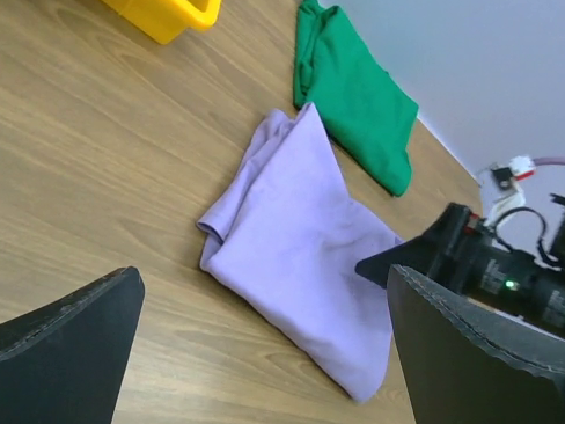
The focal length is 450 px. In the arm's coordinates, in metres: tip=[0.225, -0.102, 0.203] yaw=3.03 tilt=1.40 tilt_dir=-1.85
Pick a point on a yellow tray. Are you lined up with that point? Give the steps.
Yellow tray: at (169, 6)
Spot straight below the gripper: (43, 353)
Gap right in the picture: about 0.017 m
Gap up in the picture: about 0.268 m
Picture right, in the arm's axes = (cos(yaw), sin(yaw)) = (cos(3.03), sin(3.03)) = (-0.994, 0.111)
Picture up, in the arm's axes = (-sin(yaw), cos(yaw)) = (-0.111, -0.994)
Move = gap right * picture right + gap up * picture up = 0.017 * (-0.994, 0.111) + 0.268 * (-0.111, -0.994) = (-0.047, -0.265) m
New position = tip + move = (0.225, -0.102) + (-0.047, -0.265) = (0.178, -0.367) m
Length of the move = sqrt((-0.047)^2 + (-0.265)^2) = 0.269 m
Lined up (within 0.02 m)? 0.269 >= 0.02, so no
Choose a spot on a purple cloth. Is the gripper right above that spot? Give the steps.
Purple cloth: at (287, 232)
Spot straight below the gripper: (43, 353)
Gap right in the picture: about 0.209 m
Gap up in the picture: about 0.147 m
Picture right, in the arm's axes = (cos(yaw), sin(yaw)) = (cos(3.03), sin(3.03)) = (-0.994, 0.111)
Picture up, in the arm's axes = (-sin(yaw), cos(yaw)) = (-0.111, -0.994)
Move = gap right * picture right + gap up * picture up = 0.209 * (-0.994, 0.111) + 0.147 * (-0.111, -0.994) = (-0.224, -0.123) m
New position = tip + move = (0.225, -0.102) + (-0.224, -0.123) = (0.001, -0.225) m
Length of the move = sqrt((-0.224)^2 + (-0.123)^2) = 0.256 m
Lined up (within 0.02 m)? 0.256 >= 0.02, so no
